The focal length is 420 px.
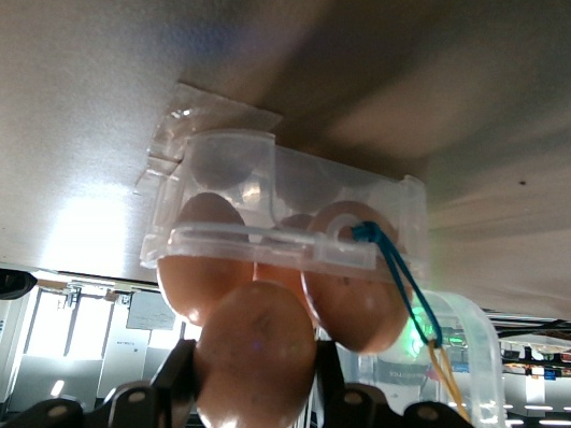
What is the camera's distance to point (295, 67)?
0.096 metres

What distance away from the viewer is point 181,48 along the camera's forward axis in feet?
0.309

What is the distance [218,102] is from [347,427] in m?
0.091

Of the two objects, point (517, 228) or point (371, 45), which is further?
point (517, 228)

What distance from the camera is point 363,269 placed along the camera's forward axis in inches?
5.23

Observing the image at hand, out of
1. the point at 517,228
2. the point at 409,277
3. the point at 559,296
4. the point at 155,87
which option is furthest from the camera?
the point at 559,296

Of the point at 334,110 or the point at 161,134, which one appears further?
the point at 161,134

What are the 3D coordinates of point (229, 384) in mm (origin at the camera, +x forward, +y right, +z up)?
(126, -17, -52)

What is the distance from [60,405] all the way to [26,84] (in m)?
0.090

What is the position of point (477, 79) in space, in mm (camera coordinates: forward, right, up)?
(92, 43, 30)

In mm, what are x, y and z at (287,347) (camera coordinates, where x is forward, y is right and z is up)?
(130, 1, -42)

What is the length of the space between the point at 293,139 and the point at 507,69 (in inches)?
2.54

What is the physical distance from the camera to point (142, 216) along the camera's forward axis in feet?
0.924

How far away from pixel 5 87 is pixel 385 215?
0.411 feet

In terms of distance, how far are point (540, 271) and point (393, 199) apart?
0.744 ft

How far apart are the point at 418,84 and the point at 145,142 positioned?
98mm

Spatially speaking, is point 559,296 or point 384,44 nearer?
point 384,44

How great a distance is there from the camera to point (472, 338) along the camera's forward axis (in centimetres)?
15.9

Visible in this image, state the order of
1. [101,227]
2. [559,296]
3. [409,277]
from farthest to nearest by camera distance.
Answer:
[559,296]
[101,227]
[409,277]

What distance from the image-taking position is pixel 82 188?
227 mm

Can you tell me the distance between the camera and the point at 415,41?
8.2 cm

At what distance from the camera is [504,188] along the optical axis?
0.504 feet

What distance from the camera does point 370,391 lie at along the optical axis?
119mm
